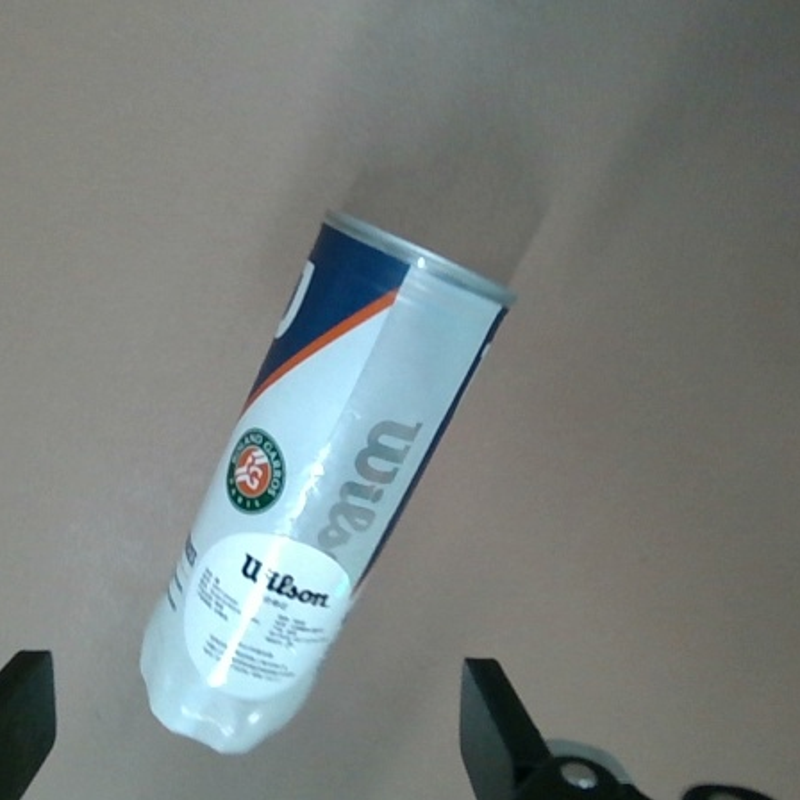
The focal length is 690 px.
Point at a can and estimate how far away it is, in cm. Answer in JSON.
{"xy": [386, 331], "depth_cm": 21.9}
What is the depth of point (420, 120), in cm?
26.8
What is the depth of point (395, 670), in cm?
33.8
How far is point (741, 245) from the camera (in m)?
0.272
